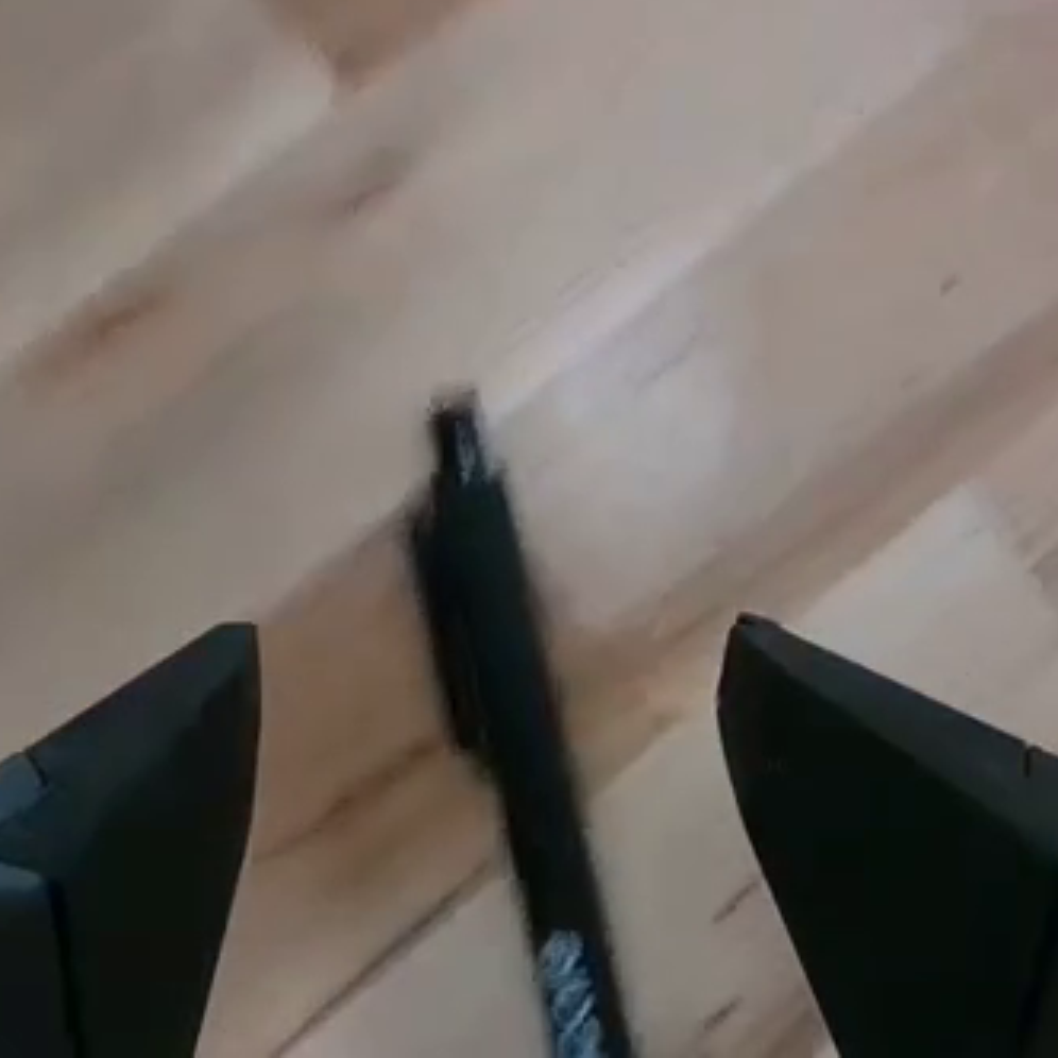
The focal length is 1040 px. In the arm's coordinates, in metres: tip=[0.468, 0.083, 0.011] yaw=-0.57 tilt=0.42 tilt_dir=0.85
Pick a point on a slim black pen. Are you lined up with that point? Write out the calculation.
Slim black pen: pixel (470, 565)
Where the gripper would land: (488, 660)
Gap right in the picture ≈ -0.002 m
Gap up in the picture ≈ 0.011 m
Picture right, in the arm's axes = (cos(yaw), sin(yaw)) = (cos(-0.57), sin(-0.57)) = (0.842, -0.540)
Picture up, in the arm's axes = (-sin(yaw), cos(yaw)) = (0.540, 0.842)
Move = gap right × picture right + gap up × picture up = -0.002 × (0.842, -0.540) + 0.011 × (0.540, 0.842) = (0.004, 0.010) m
Goal = tip + move = (0.468, 0.083) + (0.004, 0.010) = (0.472, 0.093) m
Distance to move = √(0.004² + 0.010²) = 0.011 m
Lined up (within 0.02 m)? 0.011 < 0.02, so yes
